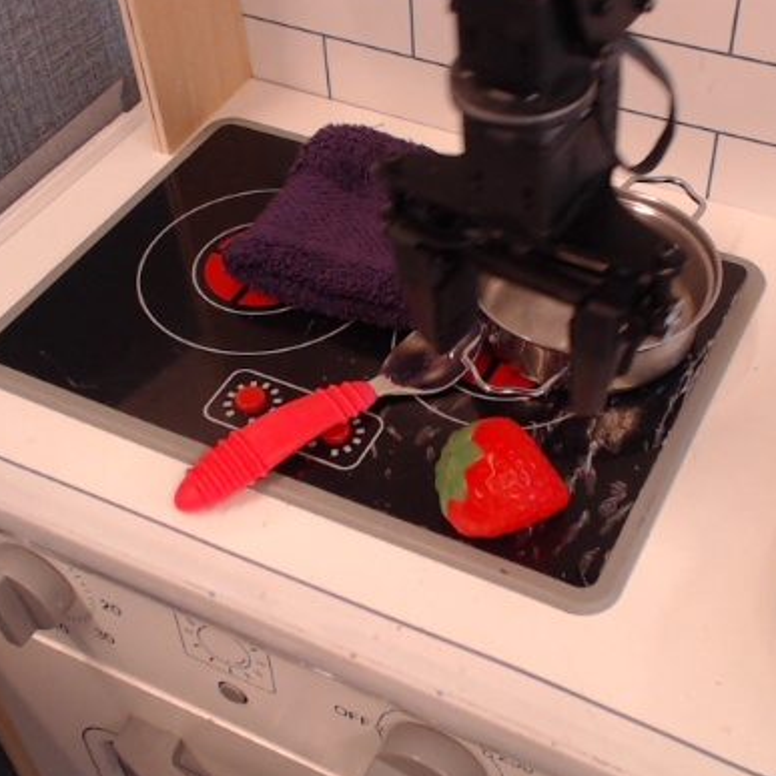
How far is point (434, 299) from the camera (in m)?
0.396
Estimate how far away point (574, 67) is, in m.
0.327
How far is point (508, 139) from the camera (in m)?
0.335
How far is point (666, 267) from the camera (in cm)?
34.4
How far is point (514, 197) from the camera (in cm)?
34.9
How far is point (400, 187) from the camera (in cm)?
38.6
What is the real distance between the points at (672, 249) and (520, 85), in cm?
6.6
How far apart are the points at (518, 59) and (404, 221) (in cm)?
8.4
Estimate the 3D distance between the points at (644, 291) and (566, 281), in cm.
2.4
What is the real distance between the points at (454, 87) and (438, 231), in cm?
6.6
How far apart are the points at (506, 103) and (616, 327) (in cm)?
7.5
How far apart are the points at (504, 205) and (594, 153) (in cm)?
3.3
